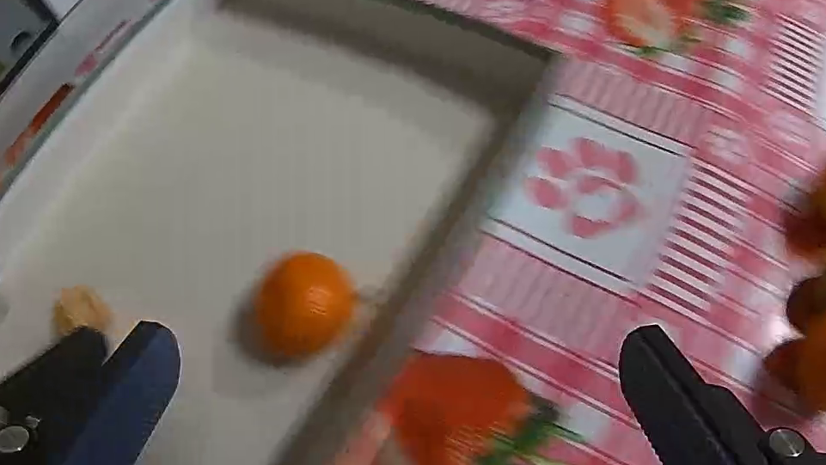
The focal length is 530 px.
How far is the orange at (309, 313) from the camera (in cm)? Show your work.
Actual span ≈ 3.0 cm
Opposite edges: (268, 272), (334, 338)
Span in the image = √((334 - 268)² + (338 - 272)²) = 93 px
Depth = focal length × actual span / span in the image = 530 × 3.0 / 93 = 17.1 cm
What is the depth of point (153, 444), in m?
0.171
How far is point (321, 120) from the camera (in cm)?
23.6
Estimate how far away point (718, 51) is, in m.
0.220
